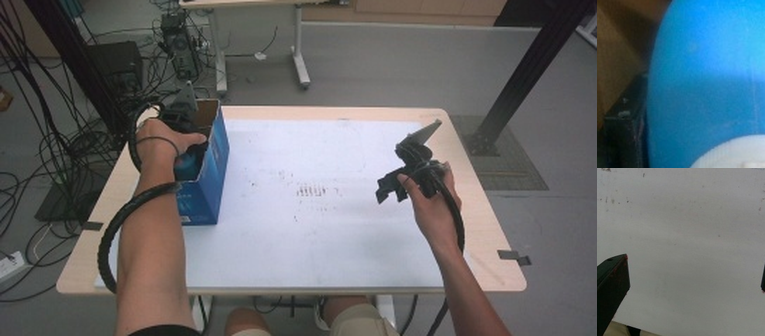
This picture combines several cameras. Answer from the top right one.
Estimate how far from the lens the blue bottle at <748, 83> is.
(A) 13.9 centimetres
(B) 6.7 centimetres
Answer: (B)
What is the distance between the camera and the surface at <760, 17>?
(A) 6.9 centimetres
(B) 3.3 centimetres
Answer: (A)
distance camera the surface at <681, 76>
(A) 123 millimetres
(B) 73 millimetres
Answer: (B)
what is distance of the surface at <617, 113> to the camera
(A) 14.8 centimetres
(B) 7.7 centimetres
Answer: (B)
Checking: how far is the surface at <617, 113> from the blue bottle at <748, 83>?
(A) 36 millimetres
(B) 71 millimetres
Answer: (A)
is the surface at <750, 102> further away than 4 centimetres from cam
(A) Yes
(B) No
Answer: (A)
